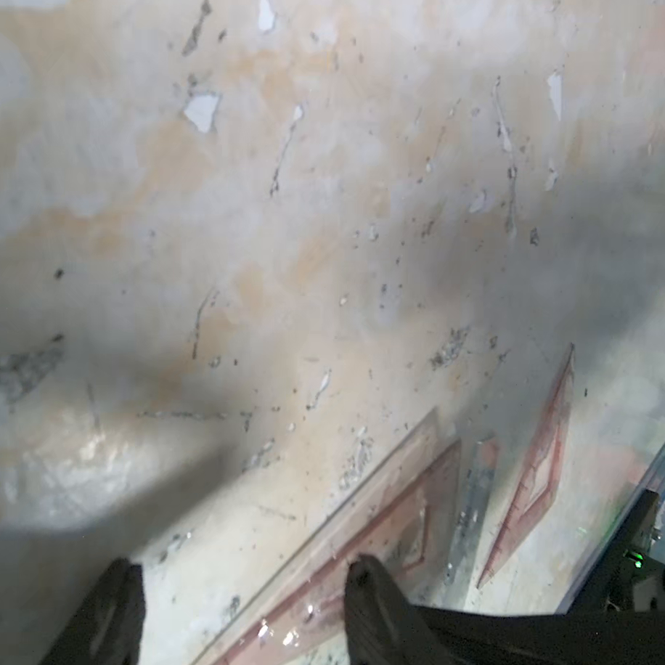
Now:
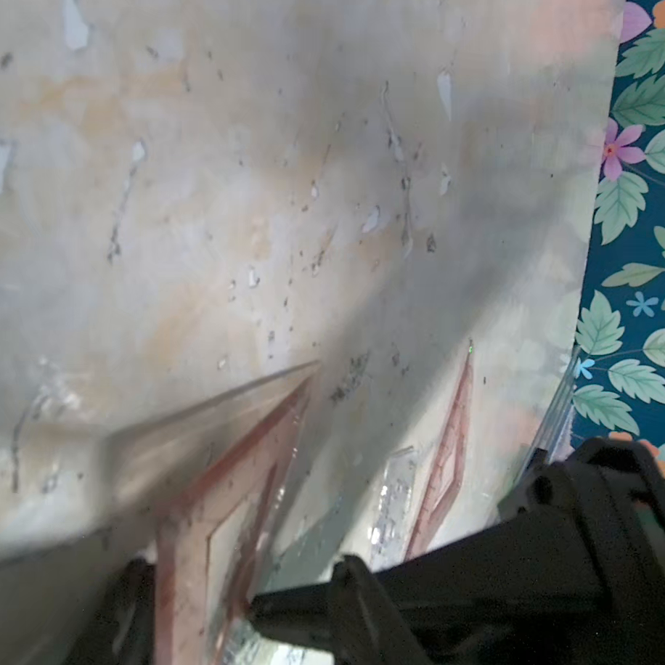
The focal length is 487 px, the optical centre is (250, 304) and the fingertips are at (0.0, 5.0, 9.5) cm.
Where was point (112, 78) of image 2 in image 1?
[285, 54]
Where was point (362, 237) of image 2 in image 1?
[468, 216]
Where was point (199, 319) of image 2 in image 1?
[329, 258]
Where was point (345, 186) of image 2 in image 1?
[455, 167]
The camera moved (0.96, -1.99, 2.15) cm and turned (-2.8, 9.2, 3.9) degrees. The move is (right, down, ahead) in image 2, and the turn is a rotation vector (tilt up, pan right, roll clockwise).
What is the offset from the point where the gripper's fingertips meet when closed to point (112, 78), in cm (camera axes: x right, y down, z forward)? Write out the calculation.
Match in image 1: (285, 54)
Lens distortion: small
With the camera's turn undone = (285, 54) rotated by (2.8, -9.2, -3.9) degrees = (188, 23)
Shift in x = 188 - 112 = 76 px
Pixels from centre = 188 - 250 = -62 px
Depth = (focal length × move right - pixels from centre × move ahead) / shift = (487 × 0.96 - (-62) × 2.15) / 76 = (467.52 - (-133.3)) / 76 = 600.82 / 76 = 7.9 cm
Right of the camera ≈ -2.2 cm
Down from the camera ≈ -3.5 cm
From the fingertips = (right, down, depth) - fingertips = (-2.2, -3.5, 7.9) - (0.0, 5.0, 9.5) = (-2.2, -8.5, -1.6) cm
If I closed now, would that point be between the fingertips? no
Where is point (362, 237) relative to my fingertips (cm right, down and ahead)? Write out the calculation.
Match in image 1: (468, 216)
Lens distortion: small
With the camera's turn undone = (468, 216) rotated by (2.8, -9.2, -3.9) degrees = (375, 185)
Shift in y = 185 - 237 = -52 px
Pixels from centre = 185 - 304 = -119 px
Depth = (focal length × move down - pixels from centre × move ahead) / shift = (487 × (-1.99) - (-119) × 2.15) / (-52) = (-969.13 - (-255.85)) / (-52) = -713.28 / (-52) = 13.7 cm
Right of the camera = (x - centre x) × depth / focal length = (362 - 250) × 13.7 / 487 = 3.2 cm
Down from the camera = (y - centre y) × depth / focal length = (237 - 304) × 13.7 / 487 = -1.9 cm
From the fingertips = (right, down, depth) - fingertips = (3.2, -1.9, 13.7) - (0.0, 5.0, 9.5) = (3.2, -6.9, 4.2) cm
If I closed now, would that point be between the fingertips? no
